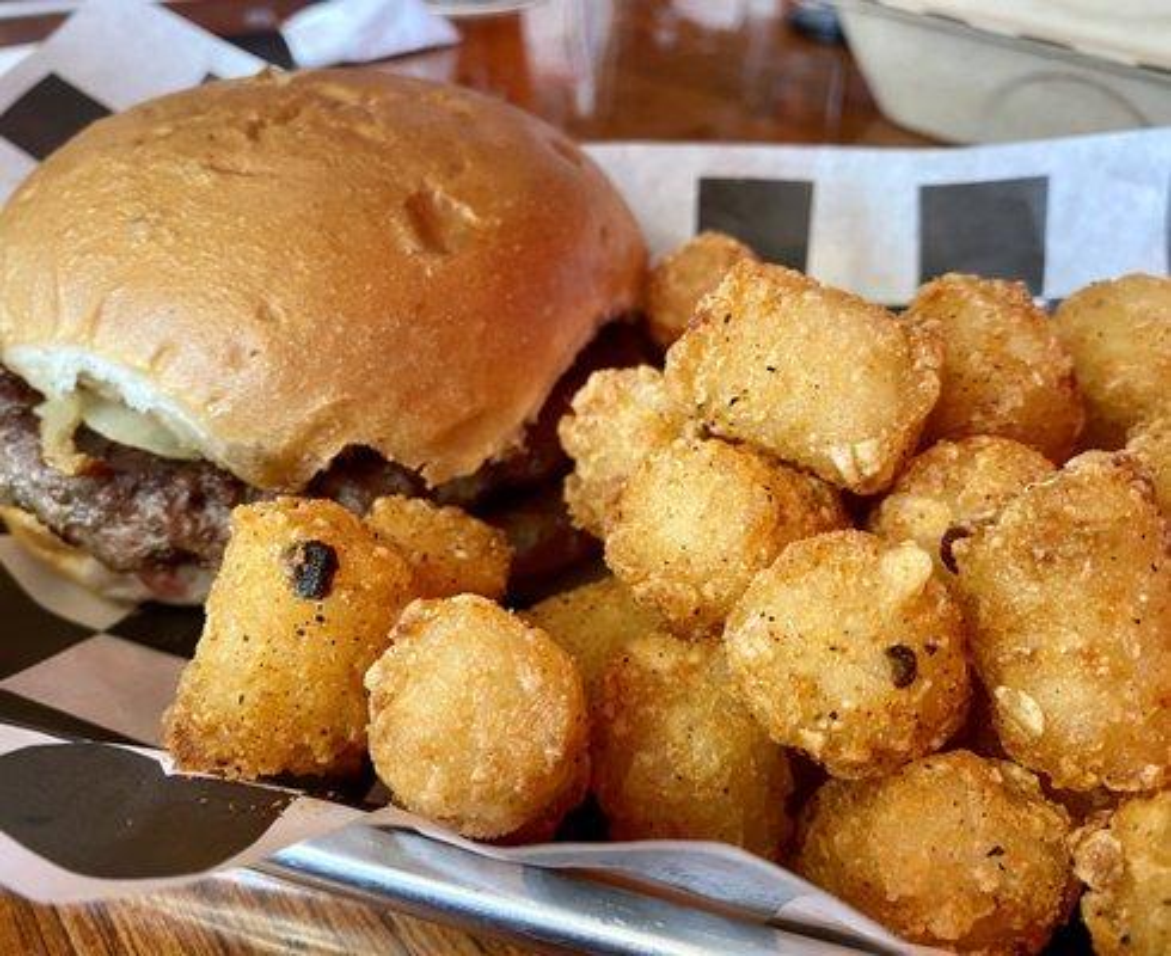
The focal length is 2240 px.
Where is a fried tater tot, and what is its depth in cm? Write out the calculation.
Pixel: (287, 644)
Opposite edges: (237, 775), (340, 507)
Size in the image = √((340 − 237)² + (775 − 507)²) = 287 px
Physical size ≈ 3.0 cm
Depth = focal length × physical size / size in the image = 2240 × 3.0 / 287 = 23.4 cm
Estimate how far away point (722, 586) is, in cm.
23.3
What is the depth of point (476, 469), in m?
0.283
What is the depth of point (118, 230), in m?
0.280
